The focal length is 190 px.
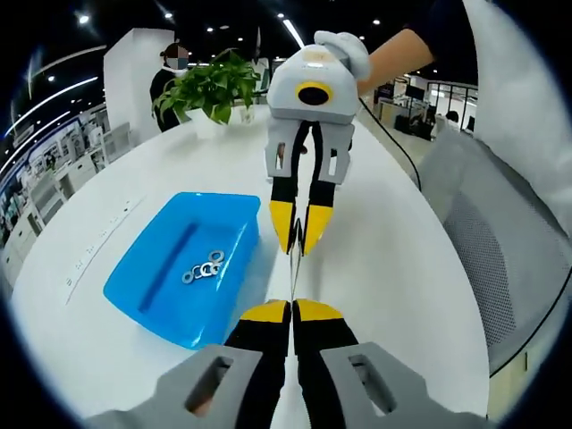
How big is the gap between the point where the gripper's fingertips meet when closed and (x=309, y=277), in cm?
7.1

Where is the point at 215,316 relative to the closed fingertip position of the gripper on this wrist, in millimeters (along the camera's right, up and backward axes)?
(-58, -17, -2)

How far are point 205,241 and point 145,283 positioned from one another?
95mm

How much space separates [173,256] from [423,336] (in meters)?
0.289

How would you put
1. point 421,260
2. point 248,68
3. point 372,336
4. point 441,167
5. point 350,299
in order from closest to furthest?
point 372,336, point 350,299, point 421,260, point 441,167, point 248,68

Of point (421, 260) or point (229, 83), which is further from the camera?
point (229, 83)

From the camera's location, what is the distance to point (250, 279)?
0.183 meters

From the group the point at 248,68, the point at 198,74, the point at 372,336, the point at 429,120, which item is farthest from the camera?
the point at 429,120

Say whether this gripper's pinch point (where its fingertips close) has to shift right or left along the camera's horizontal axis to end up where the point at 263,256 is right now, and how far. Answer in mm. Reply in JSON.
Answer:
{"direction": "left", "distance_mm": 33}

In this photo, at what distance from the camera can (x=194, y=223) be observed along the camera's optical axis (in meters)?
0.239

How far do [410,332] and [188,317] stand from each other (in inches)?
8.27

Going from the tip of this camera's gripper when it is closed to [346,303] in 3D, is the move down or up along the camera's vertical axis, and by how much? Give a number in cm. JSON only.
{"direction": "down", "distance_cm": 2.5}

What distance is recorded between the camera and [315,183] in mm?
160

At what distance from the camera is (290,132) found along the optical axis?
0.163 meters

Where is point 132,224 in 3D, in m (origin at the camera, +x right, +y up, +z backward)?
(-0.275, -0.017, -0.245)

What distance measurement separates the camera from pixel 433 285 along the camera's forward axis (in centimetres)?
15.9

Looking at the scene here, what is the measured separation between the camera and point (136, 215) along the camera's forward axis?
0.264m

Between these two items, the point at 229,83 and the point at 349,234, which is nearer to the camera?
the point at 349,234

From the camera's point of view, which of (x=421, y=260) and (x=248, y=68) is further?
(x=248, y=68)

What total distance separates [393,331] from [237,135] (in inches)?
27.21

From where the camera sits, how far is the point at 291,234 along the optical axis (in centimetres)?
16.6

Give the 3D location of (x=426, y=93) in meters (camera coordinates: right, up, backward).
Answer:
(4.013, 3.562, -3.550)

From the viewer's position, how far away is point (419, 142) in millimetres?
3719

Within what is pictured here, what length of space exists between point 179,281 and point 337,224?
20.8cm

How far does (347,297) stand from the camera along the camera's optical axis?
0.164 m

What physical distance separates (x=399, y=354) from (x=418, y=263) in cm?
11.8

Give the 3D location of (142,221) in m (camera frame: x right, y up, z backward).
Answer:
(-0.253, -0.011, -0.252)
